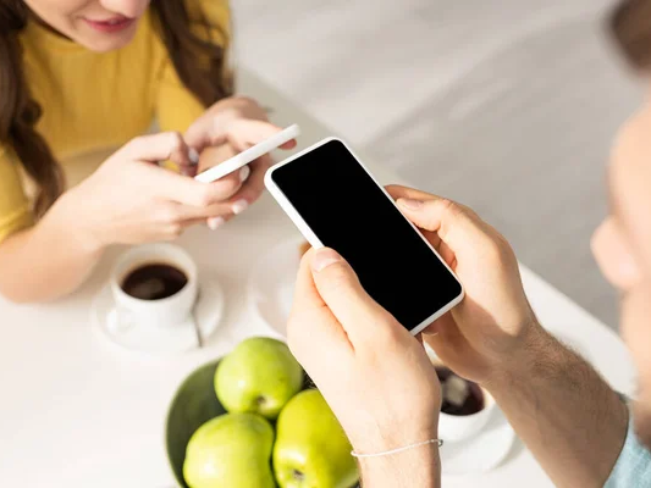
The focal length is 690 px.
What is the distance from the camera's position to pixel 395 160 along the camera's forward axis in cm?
189

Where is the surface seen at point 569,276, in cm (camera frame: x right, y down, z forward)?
(59, 8, 167)

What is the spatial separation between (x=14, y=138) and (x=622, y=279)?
0.76 meters

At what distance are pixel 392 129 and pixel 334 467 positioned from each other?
1.46 metres

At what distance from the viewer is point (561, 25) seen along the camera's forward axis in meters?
2.28

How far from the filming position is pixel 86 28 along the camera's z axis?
87cm

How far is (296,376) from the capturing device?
26.6 inches

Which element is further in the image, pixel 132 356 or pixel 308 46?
pixel 308 46

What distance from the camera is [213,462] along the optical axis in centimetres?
60

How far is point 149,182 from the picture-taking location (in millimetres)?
746

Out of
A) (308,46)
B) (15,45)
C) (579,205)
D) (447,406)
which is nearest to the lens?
(447,406)

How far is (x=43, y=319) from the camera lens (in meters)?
0.82

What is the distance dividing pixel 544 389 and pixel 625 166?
334 mm

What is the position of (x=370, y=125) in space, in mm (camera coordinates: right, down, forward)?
(127, -336, 1946)

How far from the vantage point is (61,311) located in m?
0.83

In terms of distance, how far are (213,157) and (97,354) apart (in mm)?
275

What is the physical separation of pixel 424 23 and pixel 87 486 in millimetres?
1911

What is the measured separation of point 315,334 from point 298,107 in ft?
2.05

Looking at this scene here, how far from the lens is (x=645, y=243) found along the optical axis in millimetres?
404

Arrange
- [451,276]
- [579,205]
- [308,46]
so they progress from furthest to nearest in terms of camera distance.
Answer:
[308,46]
[579,205]
[451,276]

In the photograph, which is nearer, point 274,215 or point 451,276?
point 451,276

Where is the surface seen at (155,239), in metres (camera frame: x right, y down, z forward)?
(-0.20, -0.01, 0.82)

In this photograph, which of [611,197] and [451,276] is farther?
[451,276]
